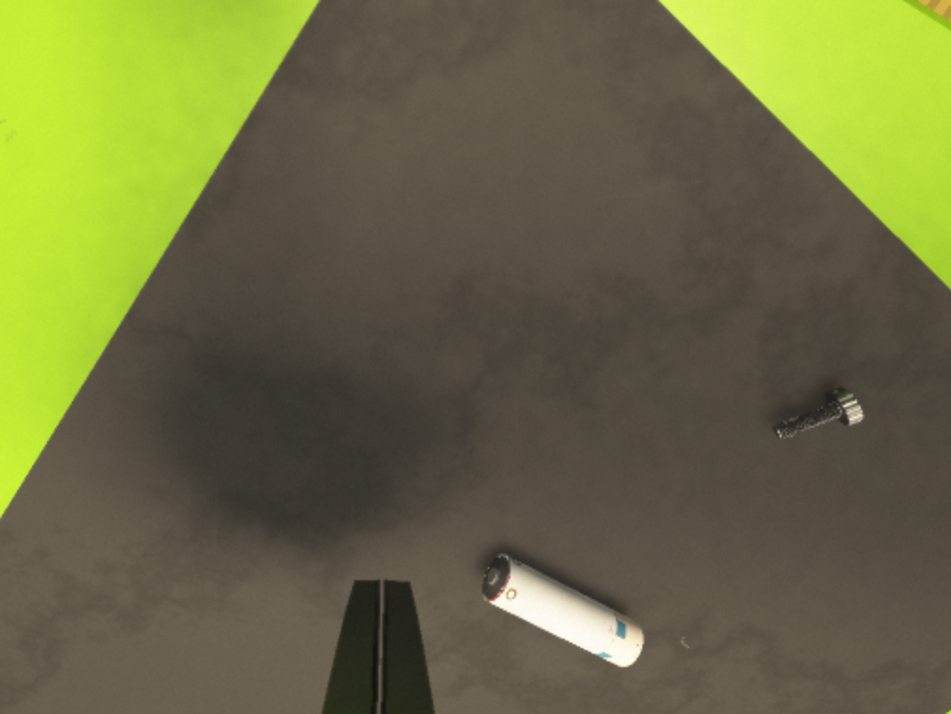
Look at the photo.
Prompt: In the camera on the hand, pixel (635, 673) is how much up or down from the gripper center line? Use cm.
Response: 7.1 centimetres down relative to the gripper axis.

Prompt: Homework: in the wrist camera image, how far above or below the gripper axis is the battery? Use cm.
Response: Around 3.0 centimetres down, I think.

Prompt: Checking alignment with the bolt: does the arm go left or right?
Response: Easy: right.

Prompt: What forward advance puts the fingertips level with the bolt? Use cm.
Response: Estimated 2.8 centimetres.

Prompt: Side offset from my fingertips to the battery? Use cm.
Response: It comes to 5.2 centimetres to the right.

